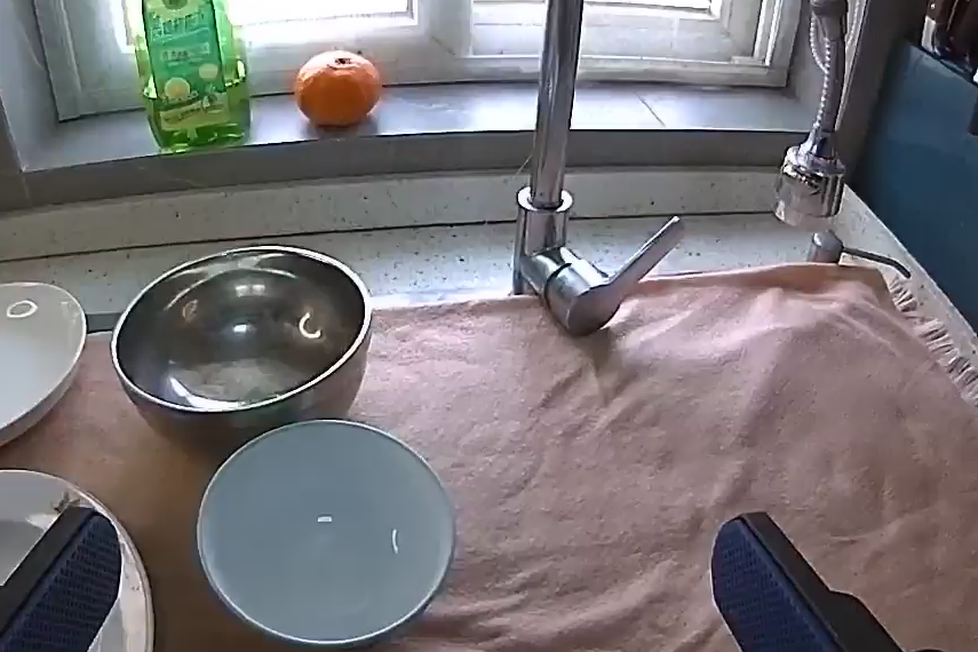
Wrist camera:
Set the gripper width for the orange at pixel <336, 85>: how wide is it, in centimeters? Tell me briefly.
For the orange at pixel <336, 85>, the width is 7.5 centimeters.

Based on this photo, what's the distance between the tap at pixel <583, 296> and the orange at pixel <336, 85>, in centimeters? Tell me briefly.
From the tap at pixel <583, 296> to the orange at pixel <336, 85> it is 28.2 centimeters.

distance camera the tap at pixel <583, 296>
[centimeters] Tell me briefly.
From the viewpoint of this photo, the tap at pixel <583, 296> is 44.6 centimeters away.

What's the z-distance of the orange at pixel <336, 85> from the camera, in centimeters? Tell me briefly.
Seen from the camera, the orange at pixel <336, 85> lies at a depth of 57.3 centimeters.

